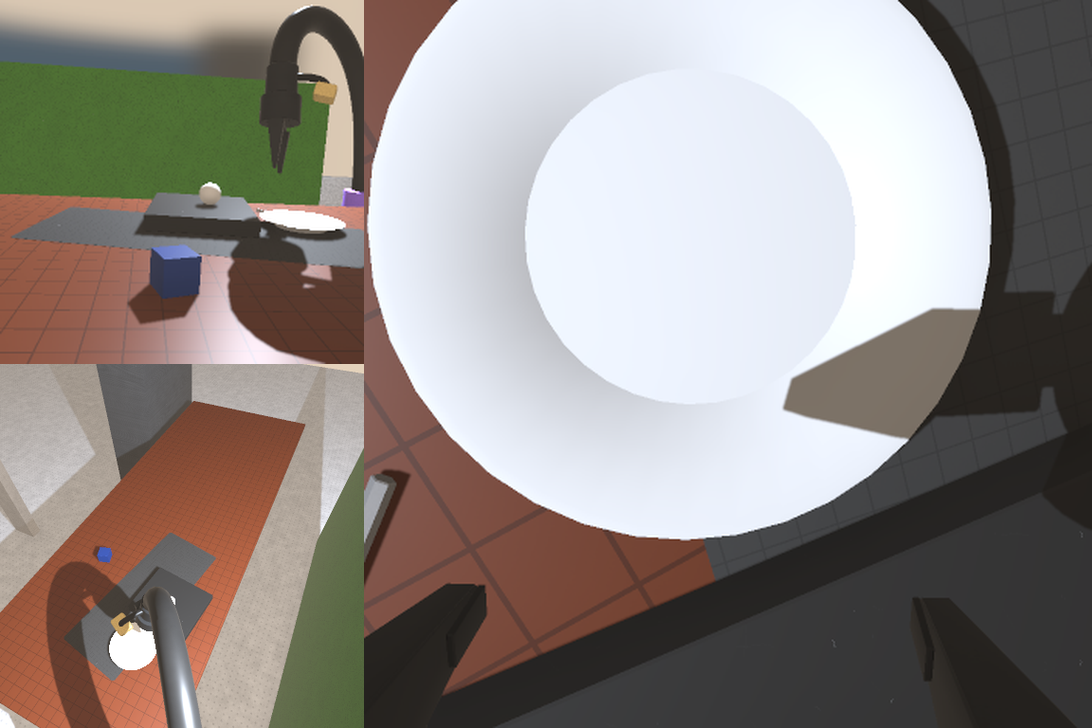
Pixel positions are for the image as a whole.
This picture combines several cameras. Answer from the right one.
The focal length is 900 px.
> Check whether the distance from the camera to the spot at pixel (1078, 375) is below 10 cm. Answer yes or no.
No
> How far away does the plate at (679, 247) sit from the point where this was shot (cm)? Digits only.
22.0
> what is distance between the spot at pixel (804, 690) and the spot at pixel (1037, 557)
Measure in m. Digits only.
0.069
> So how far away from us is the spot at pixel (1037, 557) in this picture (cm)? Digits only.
22.9
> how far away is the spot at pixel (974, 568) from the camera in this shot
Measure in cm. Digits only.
22.7
